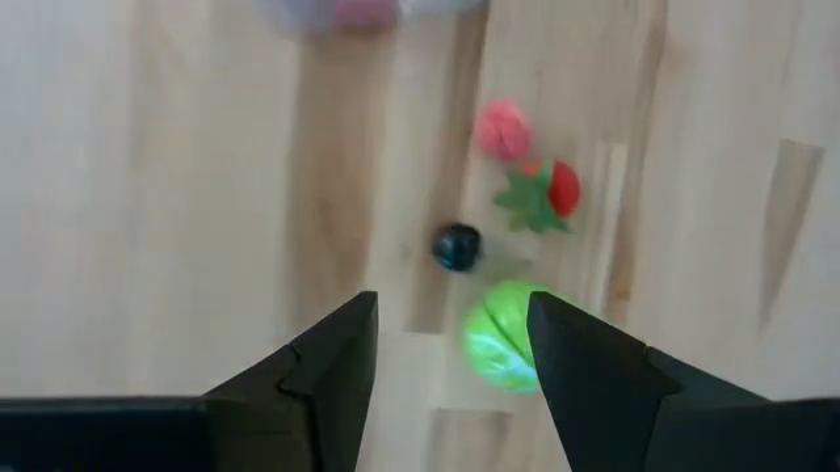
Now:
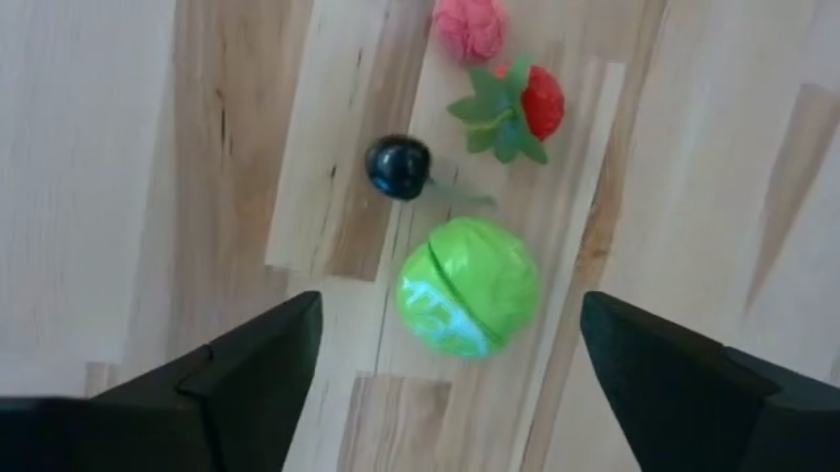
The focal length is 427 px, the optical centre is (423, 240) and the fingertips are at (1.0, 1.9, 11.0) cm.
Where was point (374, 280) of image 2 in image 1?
[441, 332]
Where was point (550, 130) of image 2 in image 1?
[571, 211]
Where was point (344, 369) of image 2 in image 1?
[425, 405]
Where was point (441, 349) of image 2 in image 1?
[502, 386]
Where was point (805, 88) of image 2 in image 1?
[784, 143]
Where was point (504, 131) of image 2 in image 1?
[536, 215]
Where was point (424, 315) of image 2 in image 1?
[486, 360]
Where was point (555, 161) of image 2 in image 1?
[578, 227]
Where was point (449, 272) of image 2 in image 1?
[504, 325]
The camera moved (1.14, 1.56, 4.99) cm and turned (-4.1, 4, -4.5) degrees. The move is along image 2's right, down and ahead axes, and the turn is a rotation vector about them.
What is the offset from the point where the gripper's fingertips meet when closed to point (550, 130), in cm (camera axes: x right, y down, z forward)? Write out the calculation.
Match in image 1: (571, 211)
Lens distortion: small
Without the rotation = (571, 211) rotated by (4.1, -4, 4.5) degrees = (542, 191)
Disparity in y = 191 − 130 = 61 px
Pixels from centre = 191 − 240 = -49 px
Depth = (focal length × move down − pixels from centre × move ahead) / disparity = (427 × 1.56 − (-49) × 4.99) / 61 = (666.12 − (-244.51)) / 61 = 910.63 / 61 = 14.9 cm
Right of the camera = (x − centre x) × depth / focal length = (550 − 423) × 14.9 / 427 = 4.4 cm
Down from the camera = (y − centre y) × depth / focal length = (130 − 240) × 14.9 / 427 = -3.8 cm
From the fingertips = (right, down, depth) − fingertips = (4.4, -3.8, 14.9) − (1.0, 1.9, 11.0) = (3.4, -5.7, 3.9) cm
Would closing now pinch that exact spot? no
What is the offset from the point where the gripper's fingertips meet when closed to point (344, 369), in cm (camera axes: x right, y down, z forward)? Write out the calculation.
Match in image 1: (425, 405)
Lens distortion: small
Without the rotation = (425, 405) rotated by (4.1, -4, 4.5) degrees = (384, 370)
Disparity in x = 384 − 344 = 40 px
Pixels from centre = 384 − 423 = -39 px
Depth = (focal length × move right − pixels from centre × move ahead) / disparity = (427 × 1.14 − (-39) × 4.99) / 40 = (486.78 − (-194.61)) / 40 = 681.39 / 40 = 17.0 cm
Right of the camera = (x − centre x) × depth / focal length = (344 − 423) × 17.0 / 427 = -3.1 cm
Down from the camera = (y − centre y) × depth / focal length = (369 − 240) × 17.0 / 427 = 5.1 cm
From the fingertips = (right, down, depth) − fingertips = (-3.1, 5.1, 17.0) − (1.0, 1.9, 11.0) = (-4.1, 3.2, 6.0) cm
Would closing now pinch that exact spot? no
